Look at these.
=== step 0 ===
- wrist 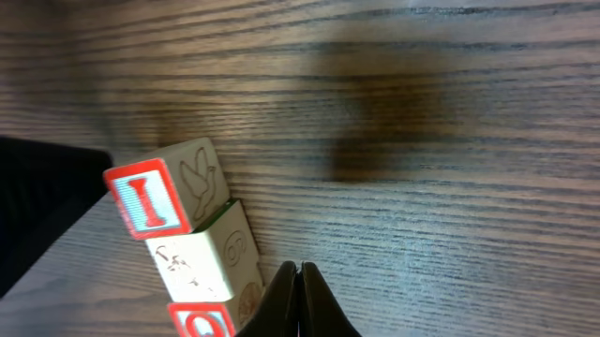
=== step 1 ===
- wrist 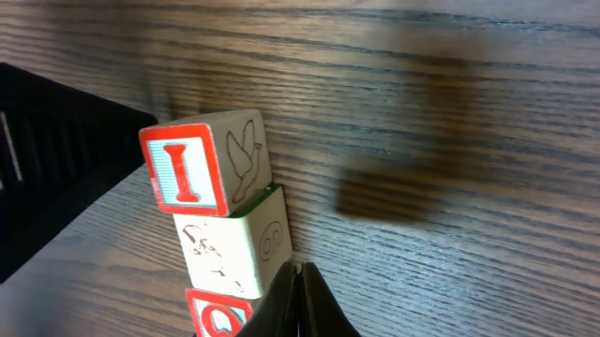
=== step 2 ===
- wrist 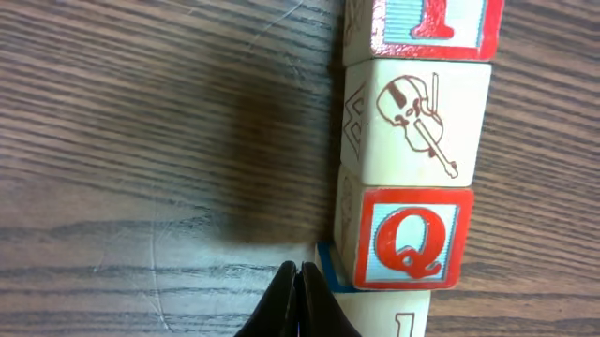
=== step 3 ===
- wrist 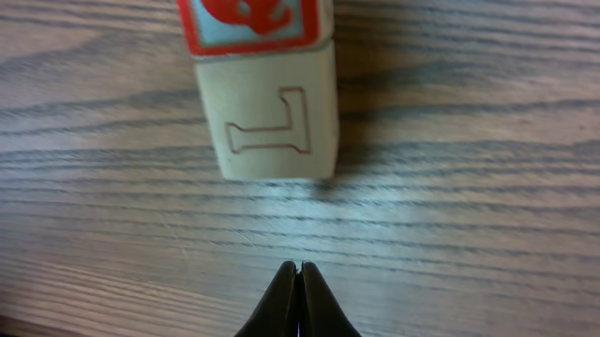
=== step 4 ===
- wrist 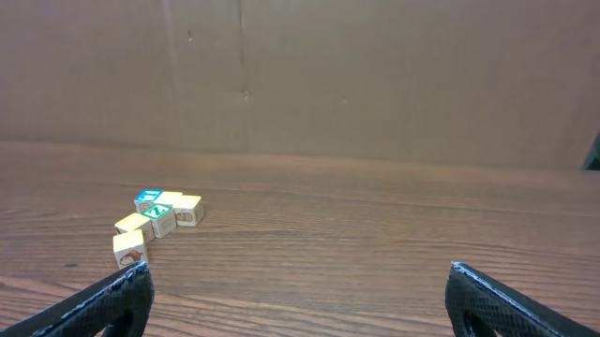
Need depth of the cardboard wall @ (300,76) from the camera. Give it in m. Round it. 0.57 m
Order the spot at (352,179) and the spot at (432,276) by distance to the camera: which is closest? The spot at (432,276)
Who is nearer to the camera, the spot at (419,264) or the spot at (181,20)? The spot at (419,264)
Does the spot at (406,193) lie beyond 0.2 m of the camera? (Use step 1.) No
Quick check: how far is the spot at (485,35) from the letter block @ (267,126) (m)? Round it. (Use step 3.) 0.06 m
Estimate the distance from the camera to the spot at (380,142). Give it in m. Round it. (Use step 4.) 0.60 m
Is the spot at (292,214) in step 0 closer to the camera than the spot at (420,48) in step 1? No
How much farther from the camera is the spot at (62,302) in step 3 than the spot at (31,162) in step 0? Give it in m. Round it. 0.08 m
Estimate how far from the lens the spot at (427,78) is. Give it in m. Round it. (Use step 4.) 0.54 m
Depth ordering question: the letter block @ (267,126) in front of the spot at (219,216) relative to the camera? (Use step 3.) Yes
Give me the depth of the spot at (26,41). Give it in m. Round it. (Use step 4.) 0.61 m
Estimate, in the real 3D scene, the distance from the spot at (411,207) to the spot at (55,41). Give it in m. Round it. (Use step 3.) 0.14 m
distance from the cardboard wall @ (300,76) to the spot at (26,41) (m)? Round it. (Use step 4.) 0.56 m
